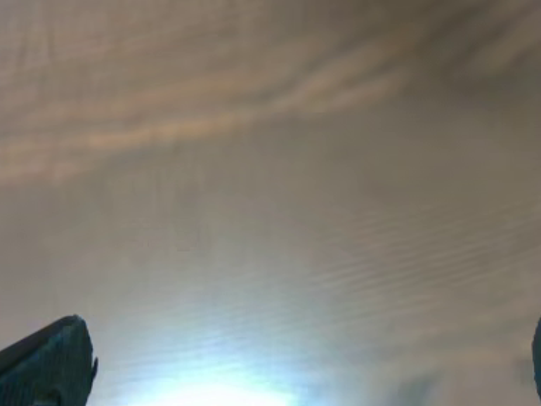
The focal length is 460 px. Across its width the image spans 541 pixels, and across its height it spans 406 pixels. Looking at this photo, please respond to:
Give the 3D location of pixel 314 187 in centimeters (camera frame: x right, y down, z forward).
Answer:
(3.0, -1.0, 30.2)

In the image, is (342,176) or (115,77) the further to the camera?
(115,77)

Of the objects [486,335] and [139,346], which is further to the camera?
[139,346]

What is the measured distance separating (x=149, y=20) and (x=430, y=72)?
0.662ft

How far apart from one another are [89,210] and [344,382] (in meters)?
0.209

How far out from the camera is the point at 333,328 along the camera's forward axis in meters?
0.295

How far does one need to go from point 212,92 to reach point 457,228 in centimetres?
18.8

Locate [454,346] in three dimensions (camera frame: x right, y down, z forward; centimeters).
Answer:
(11.6, 9.0, 28.1)

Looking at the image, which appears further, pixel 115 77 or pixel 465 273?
pixel 115 77

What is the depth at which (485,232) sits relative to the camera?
0.282 m

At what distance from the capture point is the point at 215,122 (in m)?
0.316

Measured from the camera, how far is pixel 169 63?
32.5cm

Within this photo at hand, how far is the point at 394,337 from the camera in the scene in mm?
288

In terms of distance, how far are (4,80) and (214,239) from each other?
7.82 inches

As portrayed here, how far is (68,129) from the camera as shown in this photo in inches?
13.18

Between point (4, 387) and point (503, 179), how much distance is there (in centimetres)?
28.5

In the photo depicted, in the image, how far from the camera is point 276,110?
30.9cm

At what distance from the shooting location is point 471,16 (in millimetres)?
290

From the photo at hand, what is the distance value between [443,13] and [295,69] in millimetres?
106

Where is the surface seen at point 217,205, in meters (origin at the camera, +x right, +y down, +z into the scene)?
(-0.035, 0.002, 0.313)

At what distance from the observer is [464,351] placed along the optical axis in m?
0.280
